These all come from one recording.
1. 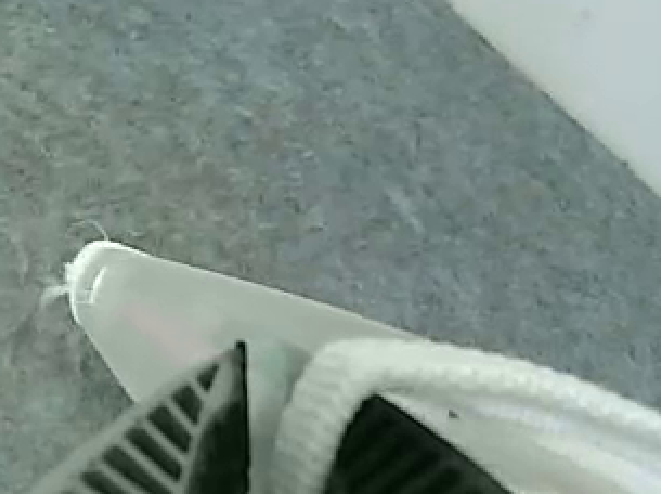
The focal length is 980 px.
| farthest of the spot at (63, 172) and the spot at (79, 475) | The spot at (63, 172). |
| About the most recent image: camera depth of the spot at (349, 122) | 386 mm. |
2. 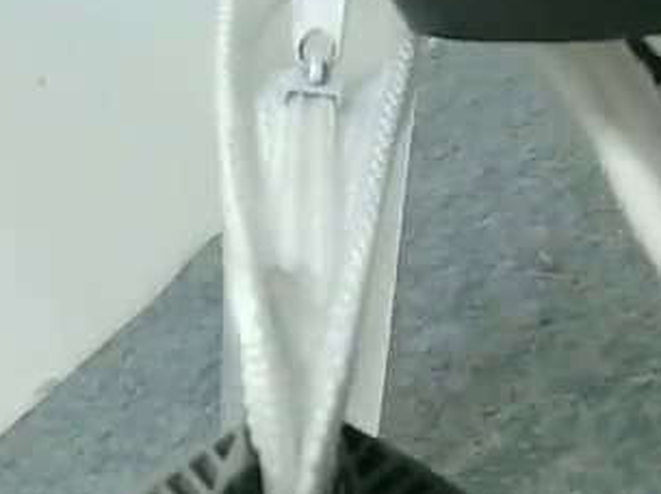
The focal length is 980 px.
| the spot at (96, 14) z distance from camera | 469 mm. |
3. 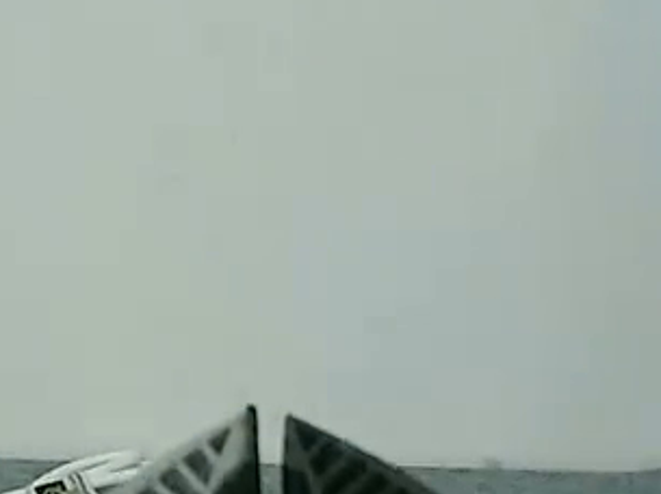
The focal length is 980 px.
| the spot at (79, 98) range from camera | 454 mm. |
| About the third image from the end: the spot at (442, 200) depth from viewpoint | 393 mm. |
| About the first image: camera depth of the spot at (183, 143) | 343 mm. |
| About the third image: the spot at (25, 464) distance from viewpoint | 507 mm. |
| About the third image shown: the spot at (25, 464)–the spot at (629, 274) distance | 324 mm. |
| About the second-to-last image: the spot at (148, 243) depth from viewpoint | 509 mm. |
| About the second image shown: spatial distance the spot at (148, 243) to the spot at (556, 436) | 292 mm. |
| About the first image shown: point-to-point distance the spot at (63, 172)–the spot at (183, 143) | 45 mm. |
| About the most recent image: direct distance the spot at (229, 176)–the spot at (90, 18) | 93 mm. |
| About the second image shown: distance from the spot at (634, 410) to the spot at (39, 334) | 314 mm. |
